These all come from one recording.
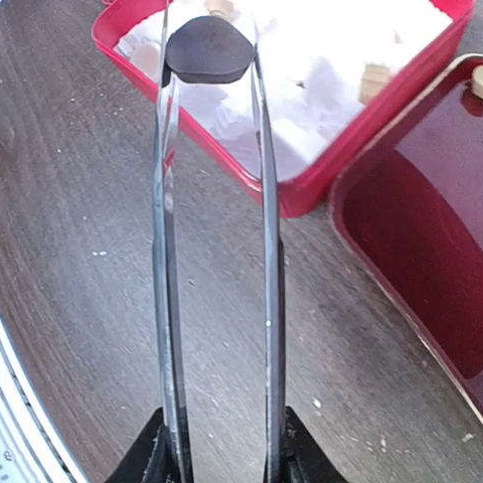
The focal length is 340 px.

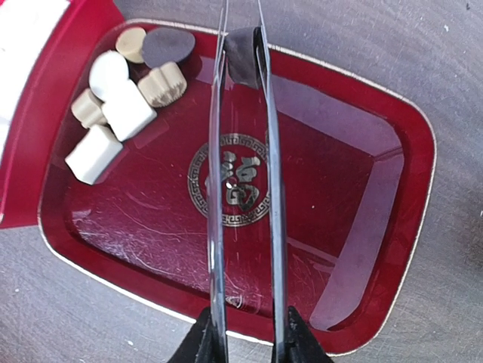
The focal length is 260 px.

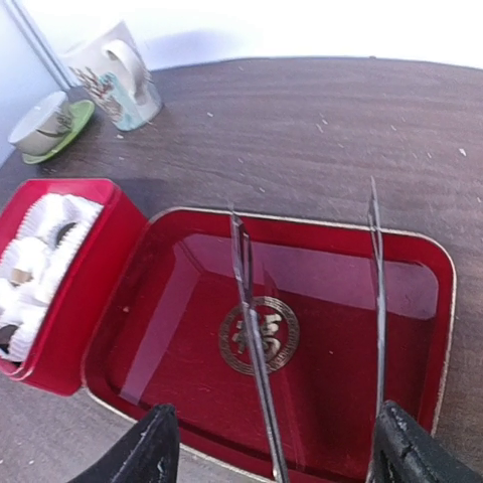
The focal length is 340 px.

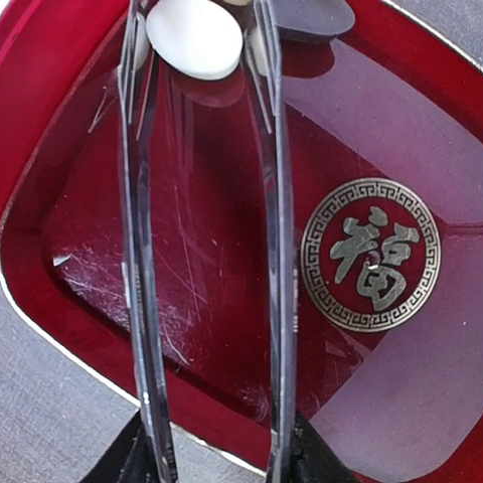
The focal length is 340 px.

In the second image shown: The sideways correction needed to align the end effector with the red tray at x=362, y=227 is seventy-three millimetres to the right.
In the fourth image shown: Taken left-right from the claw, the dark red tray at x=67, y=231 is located fifty-eight millimetres to the left.
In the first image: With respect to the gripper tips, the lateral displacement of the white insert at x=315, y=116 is fifty-one millimetres to the right.
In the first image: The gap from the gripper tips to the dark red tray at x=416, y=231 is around one hundred forty-seven millimetres.
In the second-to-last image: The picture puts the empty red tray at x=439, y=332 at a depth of one hundred eighty-five millimetres.
